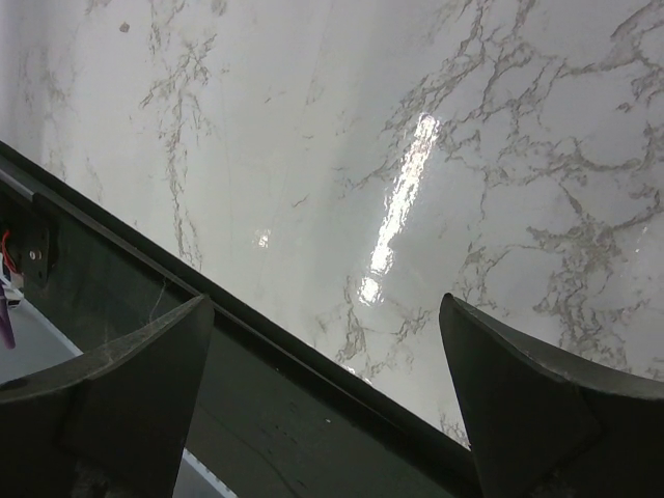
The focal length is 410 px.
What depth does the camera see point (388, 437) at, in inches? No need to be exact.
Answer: Around 9 inches.
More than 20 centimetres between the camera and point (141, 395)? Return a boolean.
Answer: false
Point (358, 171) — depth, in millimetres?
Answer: 209 millimetres.
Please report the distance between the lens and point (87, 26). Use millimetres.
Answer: It's about 307 millimetres away.
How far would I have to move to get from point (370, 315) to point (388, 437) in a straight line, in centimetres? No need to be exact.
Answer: Around 7 centimetres.
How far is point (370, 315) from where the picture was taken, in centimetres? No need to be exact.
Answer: Somewhere near 22 centimetres.
